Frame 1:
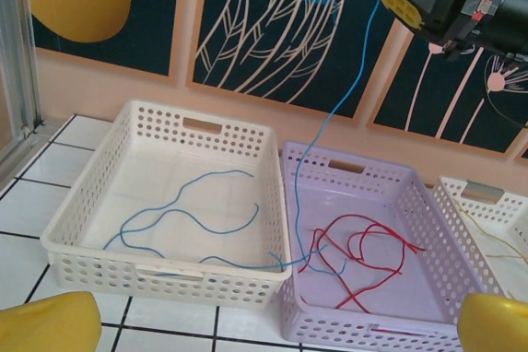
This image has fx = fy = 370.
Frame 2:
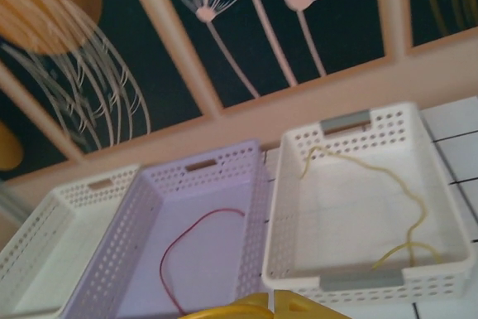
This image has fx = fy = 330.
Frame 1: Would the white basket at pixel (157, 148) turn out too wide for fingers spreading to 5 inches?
Yep.
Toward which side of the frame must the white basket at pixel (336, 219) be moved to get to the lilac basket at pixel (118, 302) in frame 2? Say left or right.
left
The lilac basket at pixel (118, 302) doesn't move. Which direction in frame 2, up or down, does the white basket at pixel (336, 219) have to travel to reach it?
down
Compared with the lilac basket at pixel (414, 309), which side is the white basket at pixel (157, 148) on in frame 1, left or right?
left
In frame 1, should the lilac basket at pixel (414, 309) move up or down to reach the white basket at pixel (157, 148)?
up
